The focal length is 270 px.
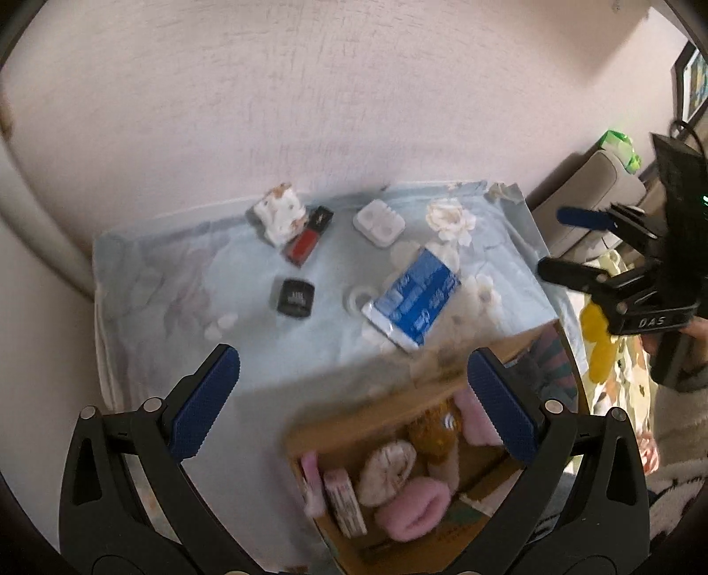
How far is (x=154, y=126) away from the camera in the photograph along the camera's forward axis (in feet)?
0.495

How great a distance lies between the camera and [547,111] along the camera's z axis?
10.85 inches

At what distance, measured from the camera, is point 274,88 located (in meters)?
0.176

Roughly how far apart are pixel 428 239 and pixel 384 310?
15.0 cm

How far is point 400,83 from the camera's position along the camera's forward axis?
8.18 inches

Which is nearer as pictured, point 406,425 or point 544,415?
point 544,415

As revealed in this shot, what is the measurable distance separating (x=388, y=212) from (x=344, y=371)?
22.7 cm

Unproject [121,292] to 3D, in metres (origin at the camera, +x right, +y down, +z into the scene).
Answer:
(-0.281, 0.013, 0.243)

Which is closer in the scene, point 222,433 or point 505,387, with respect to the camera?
point 505,387

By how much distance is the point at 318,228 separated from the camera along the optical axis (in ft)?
1.074

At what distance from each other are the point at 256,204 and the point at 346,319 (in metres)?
0.169

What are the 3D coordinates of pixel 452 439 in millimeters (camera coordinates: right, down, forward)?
(106, 168, 242)

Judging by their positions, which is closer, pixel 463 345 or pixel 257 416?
pixel 257 416

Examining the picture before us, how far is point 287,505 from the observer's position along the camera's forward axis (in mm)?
206

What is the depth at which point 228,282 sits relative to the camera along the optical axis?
0.960 feet

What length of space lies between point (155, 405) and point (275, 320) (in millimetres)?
230

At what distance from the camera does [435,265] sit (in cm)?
35.3

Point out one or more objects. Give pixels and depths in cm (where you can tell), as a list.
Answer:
- white square case [379,221]: 36.8 cm
- small patterned pouch [281,212]: 27.7 cm
- yellow floral cloth [598,336]
- blue packet [414,301]: 32.0 cm
- cardboard box [305,436]
- floral tablecloth [177,283]: 27.4 cm
